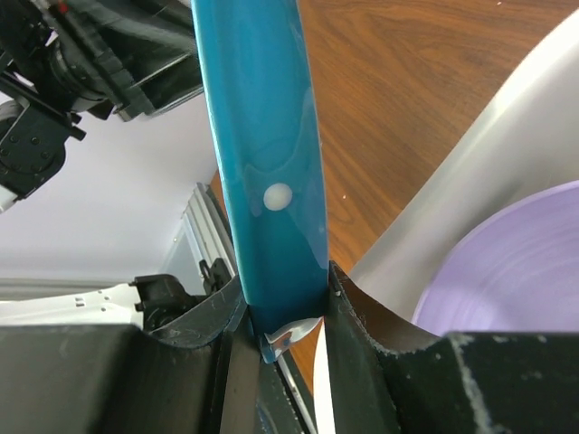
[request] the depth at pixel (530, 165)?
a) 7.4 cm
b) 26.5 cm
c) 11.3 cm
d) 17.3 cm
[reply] d)
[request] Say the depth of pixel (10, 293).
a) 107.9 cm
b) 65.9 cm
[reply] b)
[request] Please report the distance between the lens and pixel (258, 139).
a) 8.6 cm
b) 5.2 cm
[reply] a)
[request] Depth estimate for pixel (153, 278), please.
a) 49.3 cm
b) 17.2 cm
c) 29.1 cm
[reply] a)
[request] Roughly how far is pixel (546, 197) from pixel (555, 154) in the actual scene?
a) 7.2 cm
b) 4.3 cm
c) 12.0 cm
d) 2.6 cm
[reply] d)
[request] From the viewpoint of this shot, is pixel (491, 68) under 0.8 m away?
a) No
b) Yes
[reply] b)
